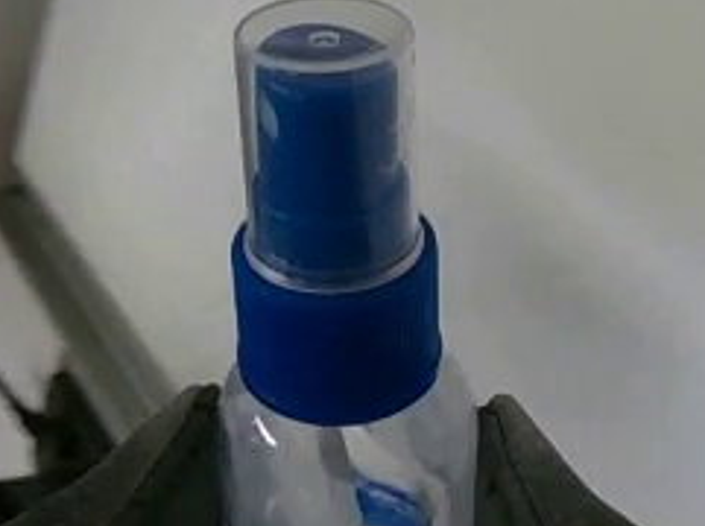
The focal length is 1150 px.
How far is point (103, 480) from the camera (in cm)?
11.0
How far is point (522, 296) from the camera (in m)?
0.401
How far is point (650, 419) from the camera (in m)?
0.359
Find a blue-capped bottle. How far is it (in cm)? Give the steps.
Position in the image: (352, 422)
Edge pixels: (226, 429), (475, 429)
Apparent size = 475 - 226 = 249 px
Actual size ≈ 2.9 cm
Distance from the camera = focal length · actual size / apparent size = 1150 · 2.9 / 249 = 13.4 cm
